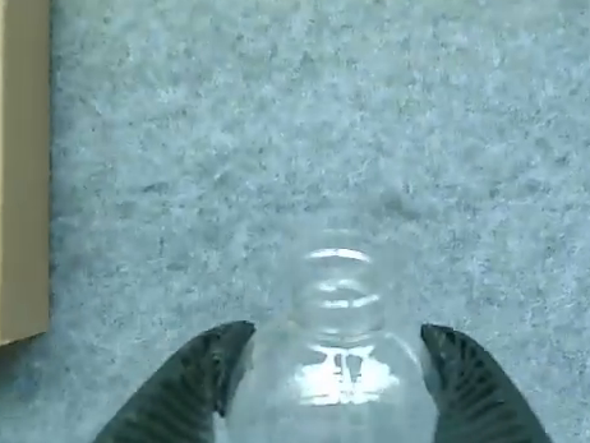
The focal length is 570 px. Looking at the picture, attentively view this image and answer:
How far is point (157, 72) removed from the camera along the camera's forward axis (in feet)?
0.725

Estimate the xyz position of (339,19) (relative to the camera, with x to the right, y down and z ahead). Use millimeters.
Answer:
(17, -78, 225)

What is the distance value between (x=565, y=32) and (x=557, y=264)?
95 mm

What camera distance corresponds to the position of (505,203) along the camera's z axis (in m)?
0.218

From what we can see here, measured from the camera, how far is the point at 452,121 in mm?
221

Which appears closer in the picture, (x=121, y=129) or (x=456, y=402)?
(x=456, y=402)

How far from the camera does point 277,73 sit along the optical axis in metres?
0.222

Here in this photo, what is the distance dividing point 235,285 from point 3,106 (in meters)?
0.091

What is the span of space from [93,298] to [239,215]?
0.058 m

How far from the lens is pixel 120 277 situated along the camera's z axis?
213 millimetres

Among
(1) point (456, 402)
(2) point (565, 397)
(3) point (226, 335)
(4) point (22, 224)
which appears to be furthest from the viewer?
(2) point (565, 397)

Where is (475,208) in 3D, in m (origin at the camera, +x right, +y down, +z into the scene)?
(0.070, -0.005, 0.218)

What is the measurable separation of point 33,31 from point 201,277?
0.321 feet

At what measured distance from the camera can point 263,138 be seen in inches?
8.62

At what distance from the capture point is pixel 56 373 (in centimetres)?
20.9

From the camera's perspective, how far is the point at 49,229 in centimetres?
21.3

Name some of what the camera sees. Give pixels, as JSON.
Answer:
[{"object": "clear bottle", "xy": [342, 294]}]

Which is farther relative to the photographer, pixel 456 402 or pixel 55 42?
pixel 55 42
